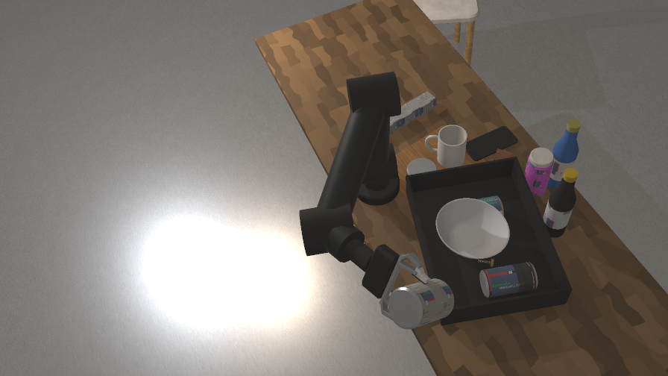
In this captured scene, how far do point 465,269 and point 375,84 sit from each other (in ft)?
1.763

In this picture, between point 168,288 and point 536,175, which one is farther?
point 168,288

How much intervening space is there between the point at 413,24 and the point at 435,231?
847 mm

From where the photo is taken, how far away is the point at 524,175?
1.589 meters

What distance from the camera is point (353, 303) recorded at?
2.173 metres

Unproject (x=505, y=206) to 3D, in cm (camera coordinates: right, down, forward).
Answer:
(45.5, 4.9, 162.5)

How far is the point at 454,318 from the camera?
1.424 meters

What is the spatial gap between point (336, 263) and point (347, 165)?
1069 mm

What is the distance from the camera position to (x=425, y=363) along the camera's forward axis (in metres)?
2.017

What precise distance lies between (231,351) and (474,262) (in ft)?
3.240

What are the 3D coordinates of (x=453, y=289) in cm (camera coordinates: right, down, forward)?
(29.3, 24.8, 149.7)

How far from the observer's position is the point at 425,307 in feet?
3.451

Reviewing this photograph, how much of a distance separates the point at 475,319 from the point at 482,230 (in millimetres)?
226

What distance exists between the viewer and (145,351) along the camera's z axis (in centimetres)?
214.3

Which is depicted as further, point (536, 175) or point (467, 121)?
point (467, 121)

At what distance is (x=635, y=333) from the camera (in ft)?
4.568

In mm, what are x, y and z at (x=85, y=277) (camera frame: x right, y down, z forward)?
(-957, 346, 2350)

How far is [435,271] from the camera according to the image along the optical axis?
153.0cm

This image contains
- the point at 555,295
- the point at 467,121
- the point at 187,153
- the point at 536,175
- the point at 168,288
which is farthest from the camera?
the point at 187,153

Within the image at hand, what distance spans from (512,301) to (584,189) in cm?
114.5

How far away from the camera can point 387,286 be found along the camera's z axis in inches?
45.33

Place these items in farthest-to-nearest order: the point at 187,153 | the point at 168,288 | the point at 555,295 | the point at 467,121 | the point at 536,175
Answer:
1. the point at 187,153
2. the point at 168,288
3. the point at 467,121
4. the point at 536,175
5. the point at 555,295
